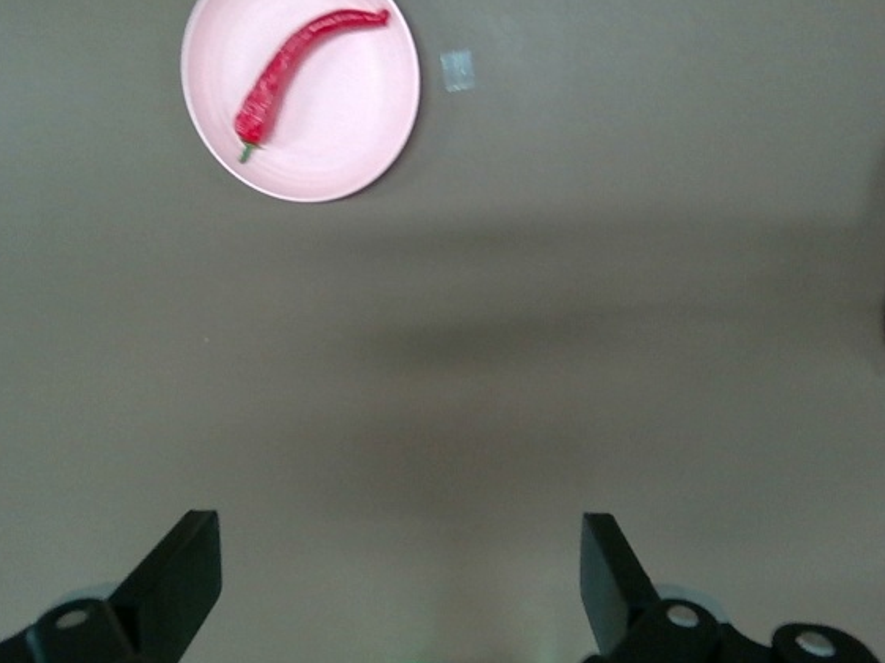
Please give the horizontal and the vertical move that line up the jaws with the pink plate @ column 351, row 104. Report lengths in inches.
You'd go 2.7 inches to the left and 7.5 inches up.
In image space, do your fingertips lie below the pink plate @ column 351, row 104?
Yes.
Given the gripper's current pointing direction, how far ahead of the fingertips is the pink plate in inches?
14.8 inches ahead.
